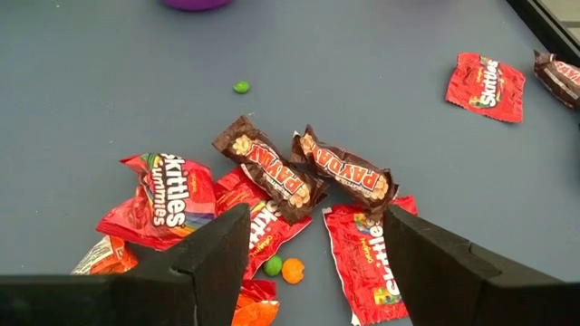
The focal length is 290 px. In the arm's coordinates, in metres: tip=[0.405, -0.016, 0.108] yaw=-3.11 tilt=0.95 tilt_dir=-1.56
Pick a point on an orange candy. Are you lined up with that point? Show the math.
Orange candy: pixel (293, 267)
Spot straight below the gripper: (303, 281)
Offset right in the image ≈ -0.007 m
Offset up in the image ≈ 0.008 m
Image right, in the arm's axes = (cos(yaw), sin(yaw)) = (cos(-3.11), sin(-3.11)) = (-1.000, -0.032)
Image up, in the arm's axes = (-sin(yaw), cos(yaw)) = (0.032, -1.000)
Move = offset right × image right + offset up × image up = -0.007 × (-1.000, -0.032) + 0.008 × (0.032, -1.000) = (0.007, -0.008) m
Goal = tip + move = (0.405, -0.016) + (0.007, -0.008) = (0.412, -0.024) m
Length of the move = √(0.007² + (-0.008)²) = 0.011 m
Lined up (within 0.02 m)? 0.011 < 0.02, so yes
